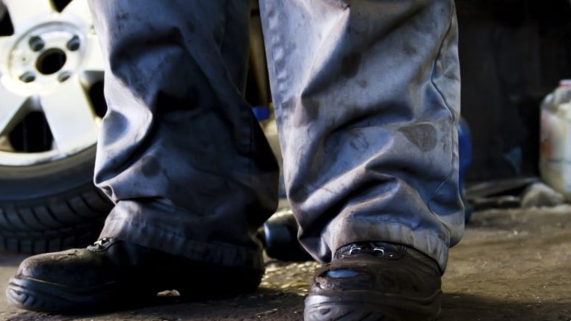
**Question:** Which is closest to the camera between the car wheel at [5, 99] and the worn work boot at [119, 278]?
**Answer:** The worn work boot.

**Question:** Quick check: how far is the car wheel at [5, 99] from the work trousers cuff at [386, 235]?
**Answer:** 115 cm.

**Question:** Give the true size of the worn work boot at [119, 278] along its longest axis.
**Answer:** 30 cm.

